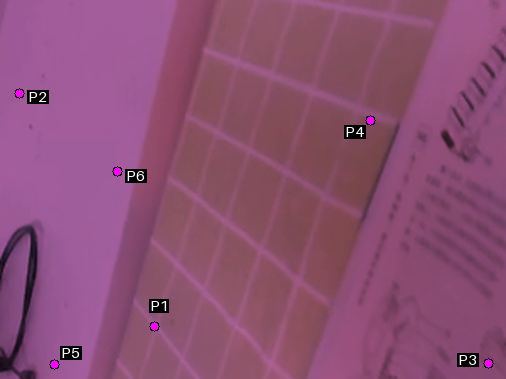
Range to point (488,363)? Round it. 30 cm
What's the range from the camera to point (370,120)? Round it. 43 cm
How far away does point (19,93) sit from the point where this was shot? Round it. 105 cm
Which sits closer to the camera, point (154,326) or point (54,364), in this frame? point (154,326)
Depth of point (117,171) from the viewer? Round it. 73 cm
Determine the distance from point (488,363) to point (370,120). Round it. 16 cm
